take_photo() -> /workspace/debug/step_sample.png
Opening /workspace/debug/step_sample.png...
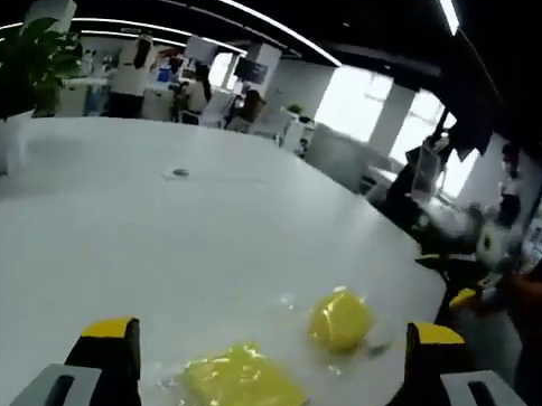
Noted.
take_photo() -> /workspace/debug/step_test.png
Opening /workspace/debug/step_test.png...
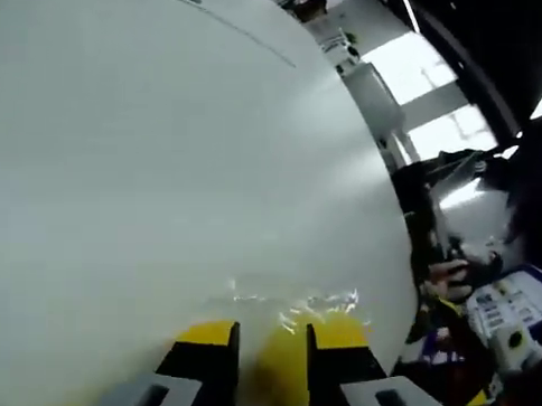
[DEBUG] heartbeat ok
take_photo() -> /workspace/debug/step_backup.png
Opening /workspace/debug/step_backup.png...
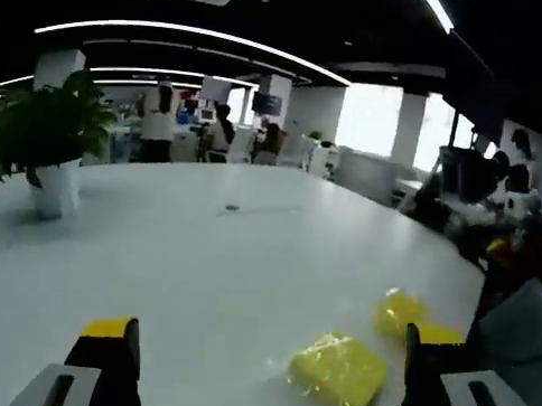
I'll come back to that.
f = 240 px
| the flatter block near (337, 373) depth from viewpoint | 0.171 metres. |
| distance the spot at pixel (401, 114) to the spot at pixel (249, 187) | 4.643 metres. |
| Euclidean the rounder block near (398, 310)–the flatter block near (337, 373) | 0.154 metres. |
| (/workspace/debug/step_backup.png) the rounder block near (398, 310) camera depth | 0.272 metres. |
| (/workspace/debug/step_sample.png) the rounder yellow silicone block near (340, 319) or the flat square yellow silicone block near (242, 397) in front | The flat square yellow silicone block. |
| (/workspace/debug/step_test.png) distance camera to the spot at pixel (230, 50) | 0.249 metres. |
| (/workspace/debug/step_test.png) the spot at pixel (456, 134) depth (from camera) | 3.176 metres. |
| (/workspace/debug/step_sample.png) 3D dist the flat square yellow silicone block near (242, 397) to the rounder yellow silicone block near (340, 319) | 0.158 metres. |
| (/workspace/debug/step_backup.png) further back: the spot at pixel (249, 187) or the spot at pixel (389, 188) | The spot at pixel (389, 188). |
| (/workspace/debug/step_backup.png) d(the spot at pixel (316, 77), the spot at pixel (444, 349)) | 6.335 metres. |
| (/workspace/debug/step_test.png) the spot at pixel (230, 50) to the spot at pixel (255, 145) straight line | 0.149 metres. |
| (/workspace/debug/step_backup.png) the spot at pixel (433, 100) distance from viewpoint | 3.528 metres. |
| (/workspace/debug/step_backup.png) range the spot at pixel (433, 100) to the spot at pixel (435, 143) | 0.910 metres. |
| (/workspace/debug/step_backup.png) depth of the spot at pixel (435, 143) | 3.630 metres. |
